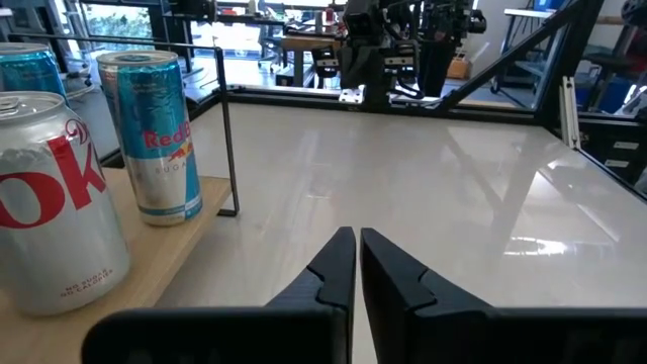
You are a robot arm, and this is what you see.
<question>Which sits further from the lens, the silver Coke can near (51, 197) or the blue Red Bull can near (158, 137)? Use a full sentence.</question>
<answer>When the blue Red Bull can near (158, 137) and the silver Coke can near (51, 197) are compared by camera distance, the farther is the blue Red Bull can.</answer>
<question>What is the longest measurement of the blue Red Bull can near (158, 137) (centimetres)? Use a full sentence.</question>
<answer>The real-world length of the blue Red Bull can near (158, 137) comes to approximately 14.0 cm.</answer>
